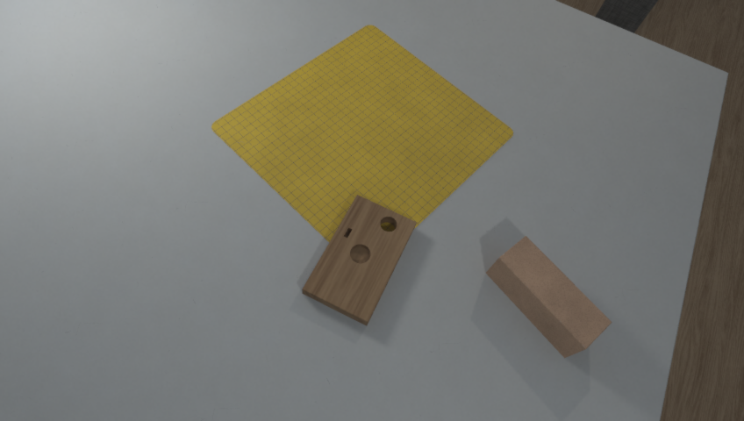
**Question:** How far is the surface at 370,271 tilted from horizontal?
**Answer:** 0°

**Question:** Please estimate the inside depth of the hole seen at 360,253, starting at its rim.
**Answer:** 7 mm

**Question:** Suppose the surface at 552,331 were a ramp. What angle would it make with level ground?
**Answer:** 90°

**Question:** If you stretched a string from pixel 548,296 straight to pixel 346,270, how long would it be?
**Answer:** 201 mm

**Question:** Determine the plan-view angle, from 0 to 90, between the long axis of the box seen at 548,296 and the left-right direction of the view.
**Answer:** 51°

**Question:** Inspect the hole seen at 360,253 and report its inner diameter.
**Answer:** 22 mm

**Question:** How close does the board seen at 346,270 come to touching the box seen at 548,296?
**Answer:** 91 mm

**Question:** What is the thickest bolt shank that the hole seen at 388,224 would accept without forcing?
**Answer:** 19 mm

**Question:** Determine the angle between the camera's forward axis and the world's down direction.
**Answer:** 29°

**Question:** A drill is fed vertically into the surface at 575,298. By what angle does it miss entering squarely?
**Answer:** 0°

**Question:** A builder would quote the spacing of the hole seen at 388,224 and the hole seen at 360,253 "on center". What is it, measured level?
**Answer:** 47 mm

